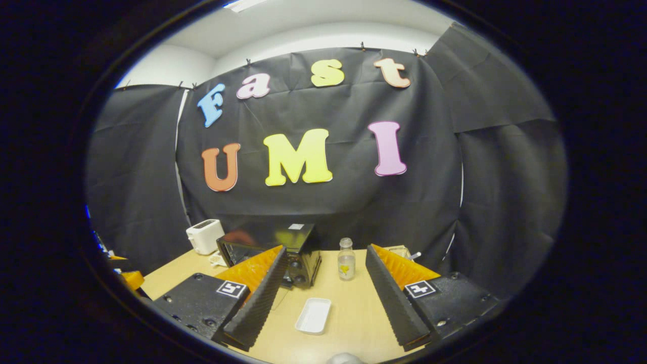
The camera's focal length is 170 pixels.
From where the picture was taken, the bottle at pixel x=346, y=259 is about 43.4 cm away.
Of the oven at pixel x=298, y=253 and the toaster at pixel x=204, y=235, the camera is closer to the oven.
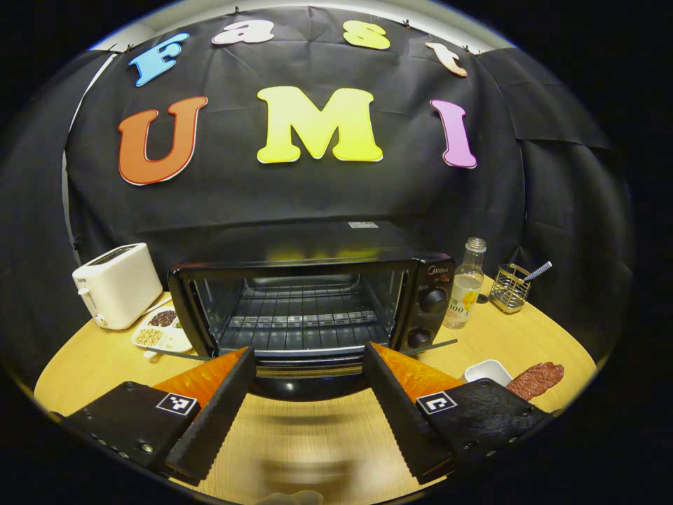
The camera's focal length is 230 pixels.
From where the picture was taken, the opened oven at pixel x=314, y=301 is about 37.8 cm away.
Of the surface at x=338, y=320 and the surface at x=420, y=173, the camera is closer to the surface at x=338, y=320.
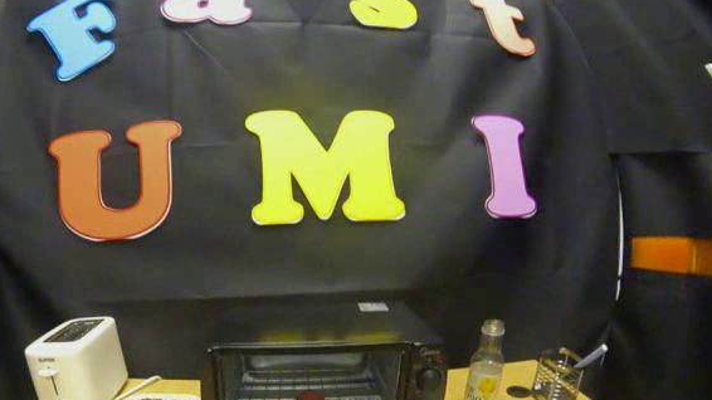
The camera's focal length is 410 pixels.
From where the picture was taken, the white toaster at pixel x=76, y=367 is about 45.1 cm away.
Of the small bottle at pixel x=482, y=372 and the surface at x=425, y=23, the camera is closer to the small bottle at pixel x=482, y=372.
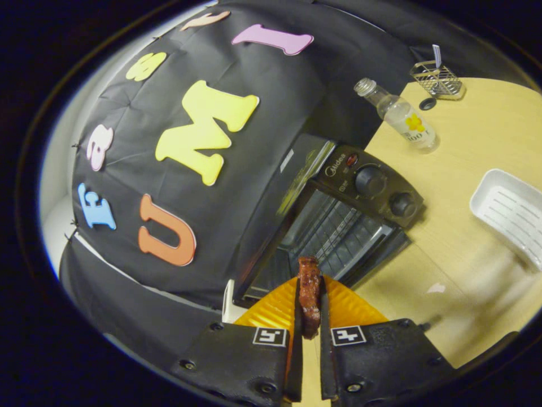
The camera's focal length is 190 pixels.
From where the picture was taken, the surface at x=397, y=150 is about 31.1 cm away.
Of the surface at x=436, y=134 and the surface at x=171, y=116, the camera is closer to the surface at x=436, y=134.
